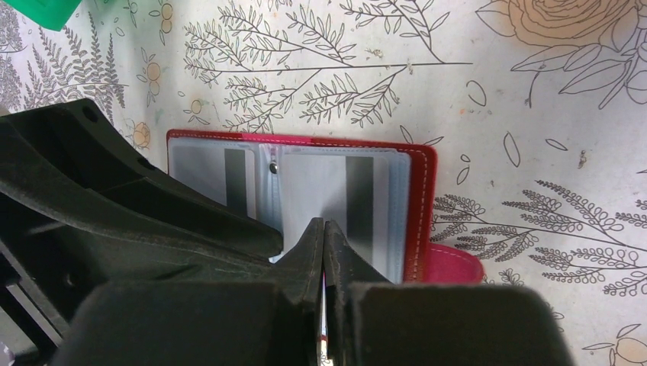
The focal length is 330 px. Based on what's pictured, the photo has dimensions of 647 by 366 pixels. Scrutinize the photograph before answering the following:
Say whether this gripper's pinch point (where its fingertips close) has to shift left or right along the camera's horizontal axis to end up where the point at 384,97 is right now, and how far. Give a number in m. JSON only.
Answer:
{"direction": "right", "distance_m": 0.026}

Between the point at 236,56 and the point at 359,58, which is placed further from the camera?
the point at 236,56

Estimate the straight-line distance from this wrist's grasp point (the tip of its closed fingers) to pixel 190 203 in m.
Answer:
0.07

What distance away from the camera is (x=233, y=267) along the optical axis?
0.14 metres

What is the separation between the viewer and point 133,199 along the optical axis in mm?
153

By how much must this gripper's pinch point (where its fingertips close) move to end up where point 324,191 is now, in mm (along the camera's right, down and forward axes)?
(0, -16, 4)

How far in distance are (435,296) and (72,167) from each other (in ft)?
0.55

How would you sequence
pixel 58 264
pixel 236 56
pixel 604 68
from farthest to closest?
pixel 236 56 → pixel 58 264 → pixel 604 68

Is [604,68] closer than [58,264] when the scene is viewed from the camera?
Yes

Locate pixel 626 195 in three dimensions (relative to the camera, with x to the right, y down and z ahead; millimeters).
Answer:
(99, 3, 107)

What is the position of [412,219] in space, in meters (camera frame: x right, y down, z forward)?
(0.036, 0.014, 0.138)

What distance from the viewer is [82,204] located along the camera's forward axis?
119mm

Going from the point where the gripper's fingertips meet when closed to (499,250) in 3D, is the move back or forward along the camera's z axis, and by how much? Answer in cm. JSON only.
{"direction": "back", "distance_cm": 2.1}

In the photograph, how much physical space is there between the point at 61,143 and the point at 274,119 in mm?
94

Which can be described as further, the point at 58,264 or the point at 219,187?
the point at 219,187

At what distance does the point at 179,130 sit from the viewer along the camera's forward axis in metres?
0.20

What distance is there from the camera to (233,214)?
0.532ft

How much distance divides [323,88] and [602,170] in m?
0.11

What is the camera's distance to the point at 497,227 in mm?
127

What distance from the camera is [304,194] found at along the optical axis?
6.28 inches

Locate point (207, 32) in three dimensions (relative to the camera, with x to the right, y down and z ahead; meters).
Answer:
(-0.066, -0.085, 0.180)

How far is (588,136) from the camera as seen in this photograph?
0.11 meters

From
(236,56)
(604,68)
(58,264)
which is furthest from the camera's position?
(236,56)

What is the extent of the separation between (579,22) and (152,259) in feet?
0.58

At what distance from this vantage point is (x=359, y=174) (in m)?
0.14

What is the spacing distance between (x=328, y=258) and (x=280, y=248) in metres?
0.08

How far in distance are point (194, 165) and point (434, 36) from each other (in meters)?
0.14
